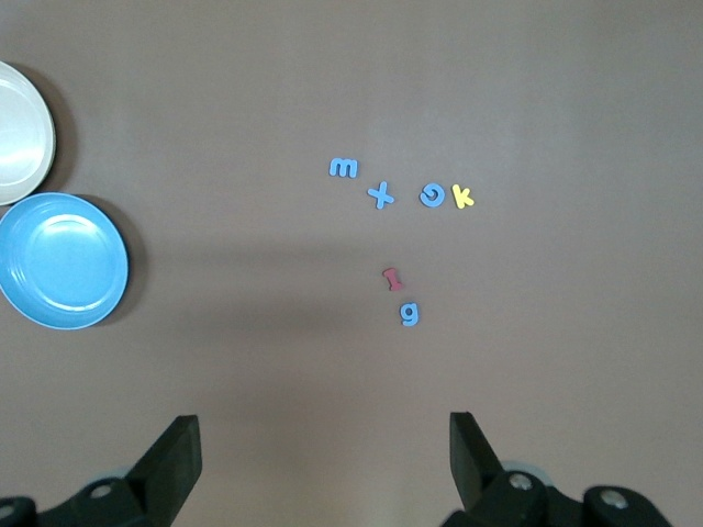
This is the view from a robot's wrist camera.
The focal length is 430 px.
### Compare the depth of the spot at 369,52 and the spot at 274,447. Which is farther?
The spot at 274,447

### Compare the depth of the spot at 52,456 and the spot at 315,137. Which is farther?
The spot at 52,456

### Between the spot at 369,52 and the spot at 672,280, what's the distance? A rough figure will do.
21 in

